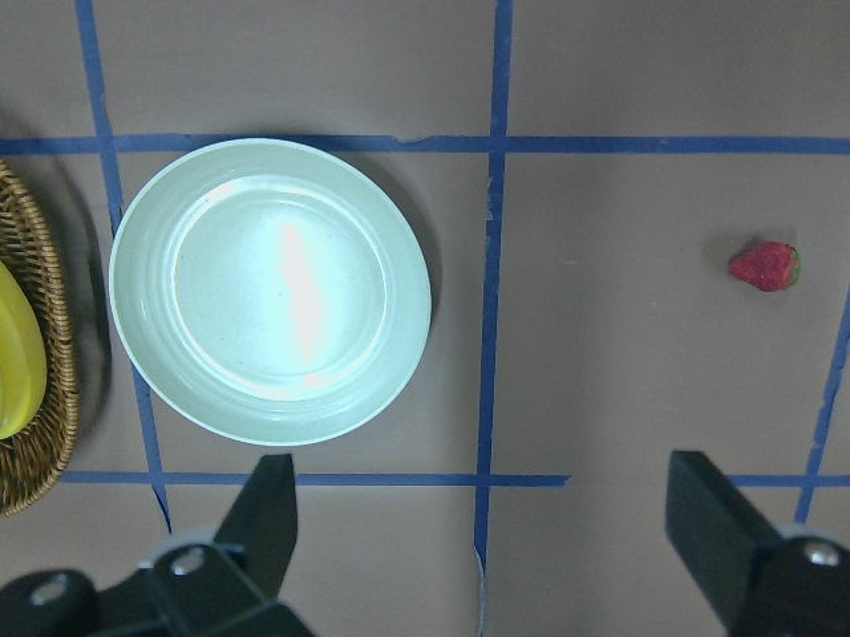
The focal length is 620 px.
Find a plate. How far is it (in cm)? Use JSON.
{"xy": [270, 292], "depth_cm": 39.8}
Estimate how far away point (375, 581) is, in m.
0.48
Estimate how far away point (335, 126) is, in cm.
37.1
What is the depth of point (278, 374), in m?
0.41
